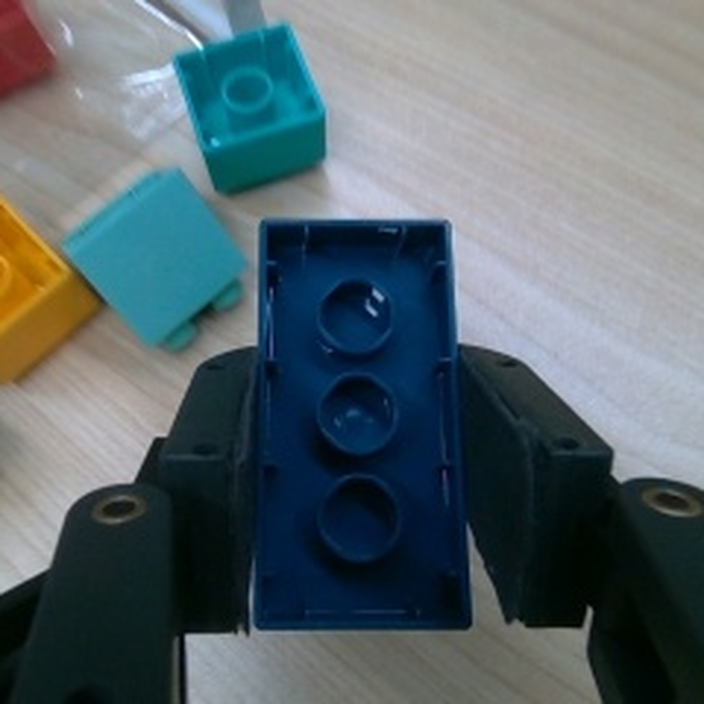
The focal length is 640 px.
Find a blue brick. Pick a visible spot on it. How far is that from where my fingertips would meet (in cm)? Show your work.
Where the fingertips would meet: pixel (351, 389), depth: about 11.2 cm
Blue brick: pixel (359, 535), depth: about 9.4 cm
Forward = object depth - fingertip depth = 9.4 - 11.2 = -1.8 cm
Right of the fingertips: about 0.0 cm
Down from the fingertips: about 2.0 cm
Distance = sqrt(forward^2 + right^2 + down^2) = sqrt((-1.8)^2 + 0.0^2 + 2.0^2) = 2.7 cm
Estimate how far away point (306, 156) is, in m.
0.168
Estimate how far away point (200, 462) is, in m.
0.072
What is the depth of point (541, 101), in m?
0.179
